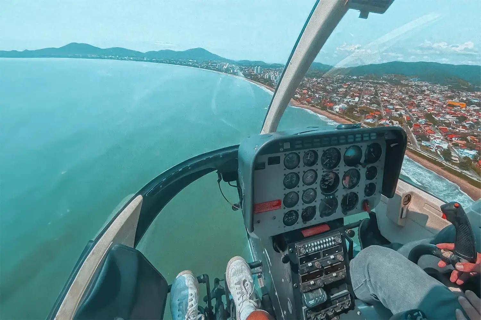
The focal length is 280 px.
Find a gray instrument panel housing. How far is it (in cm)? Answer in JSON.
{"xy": [318, 144], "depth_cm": 98.0}
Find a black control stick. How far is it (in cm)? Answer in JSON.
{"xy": [459, 241], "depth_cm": 68.9}
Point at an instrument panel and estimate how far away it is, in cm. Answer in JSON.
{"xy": [316, 180], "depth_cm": 108.0}
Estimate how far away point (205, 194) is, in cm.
143.8
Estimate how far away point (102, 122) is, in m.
1.13
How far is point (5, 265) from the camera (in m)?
0.84
